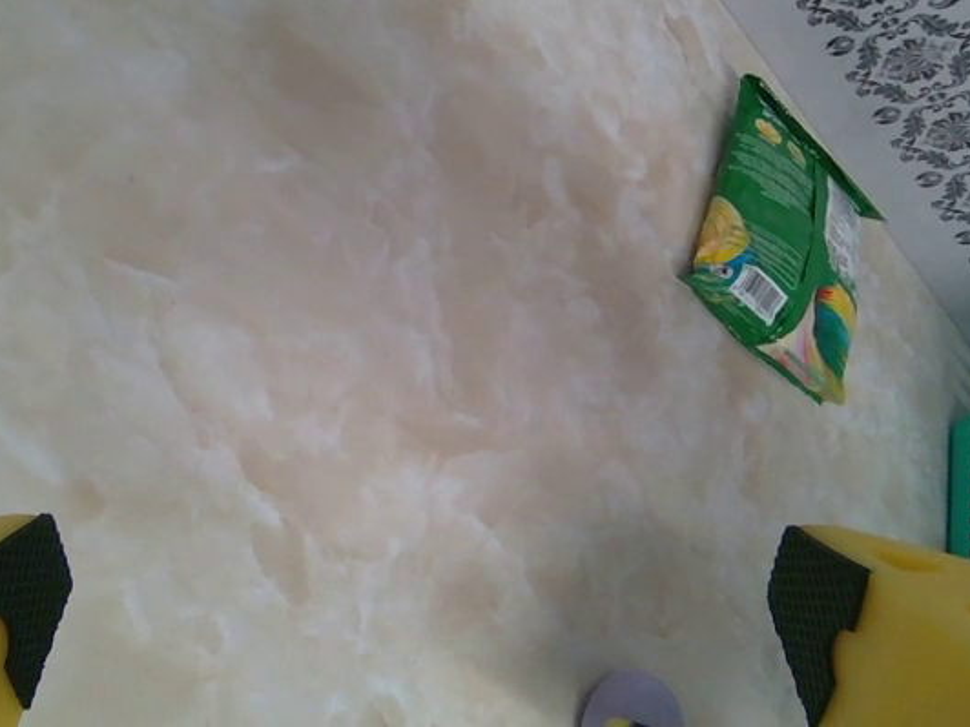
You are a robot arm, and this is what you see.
Ignoring left-right and up-down, how far ahead of the fingers along the tool axis is the green packet? Round it. Tell me briefly. Approximately 11 inches.
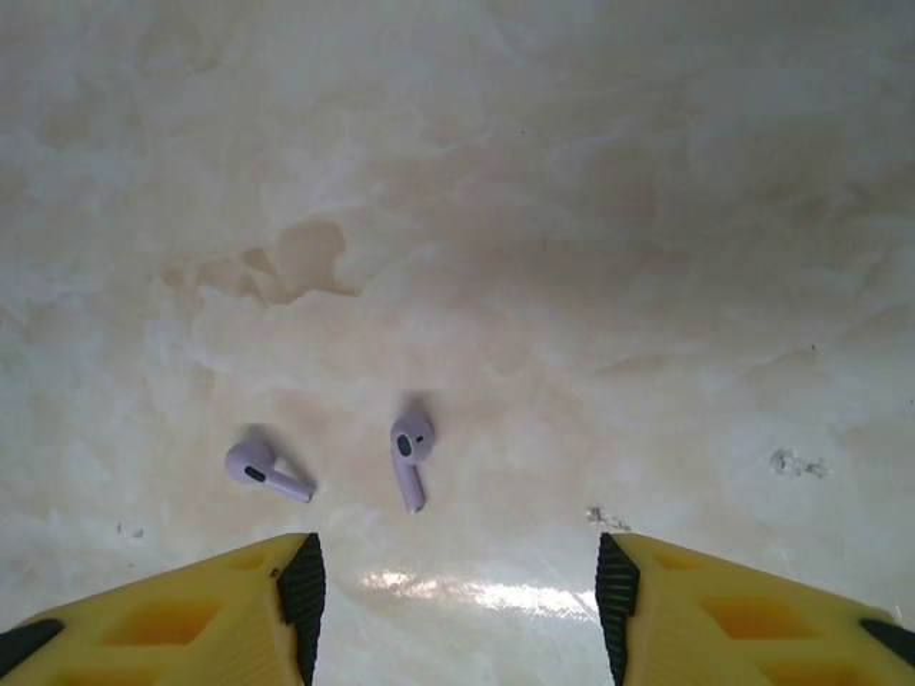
Ignoring left-right and up-down, how far ahead of the fingers along the tool axis is the earbud at [411, 432]? Round it. Tell me briefly. Approximately 3 inches.
